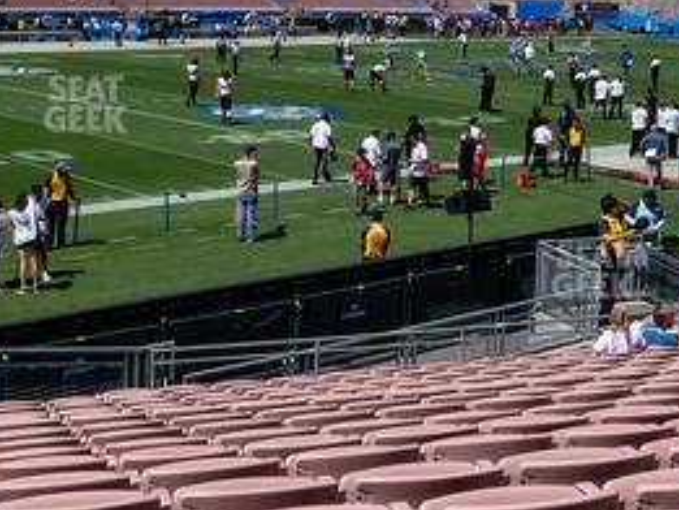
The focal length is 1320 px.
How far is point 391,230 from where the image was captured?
2280 cm

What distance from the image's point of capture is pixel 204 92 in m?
41.0

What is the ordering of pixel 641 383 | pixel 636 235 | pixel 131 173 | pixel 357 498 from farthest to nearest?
pixel 131 173, pixel 636 235, pixel 641 383, pixel 357 498

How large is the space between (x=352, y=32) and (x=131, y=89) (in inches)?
998

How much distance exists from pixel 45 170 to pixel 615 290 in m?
14.6

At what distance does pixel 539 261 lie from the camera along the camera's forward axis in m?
16.8

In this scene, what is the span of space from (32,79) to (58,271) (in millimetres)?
24322

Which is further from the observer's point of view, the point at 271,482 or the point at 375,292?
the point at 375,292

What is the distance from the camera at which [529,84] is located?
45133 millimetres

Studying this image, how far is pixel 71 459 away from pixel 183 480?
138 centimetres

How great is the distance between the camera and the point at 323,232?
22.5 meters

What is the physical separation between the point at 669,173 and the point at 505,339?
1347 cm

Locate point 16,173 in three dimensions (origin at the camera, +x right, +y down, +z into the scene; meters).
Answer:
(-6.62, -1.69, 27.14)

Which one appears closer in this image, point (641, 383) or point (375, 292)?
point (641, 383)

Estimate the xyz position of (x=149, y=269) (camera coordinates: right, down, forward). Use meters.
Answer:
(-2.84, 0.20, 19.91)

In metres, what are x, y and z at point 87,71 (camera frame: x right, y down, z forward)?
(-8.81, -6.41, 45.92)

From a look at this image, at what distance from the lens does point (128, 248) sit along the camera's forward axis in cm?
2135

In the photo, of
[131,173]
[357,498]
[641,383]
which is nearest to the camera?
[357,498]

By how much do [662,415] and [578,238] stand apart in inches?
448

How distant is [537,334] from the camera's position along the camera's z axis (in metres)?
16.7

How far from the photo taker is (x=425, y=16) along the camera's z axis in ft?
229

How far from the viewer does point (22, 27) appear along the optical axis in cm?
5856
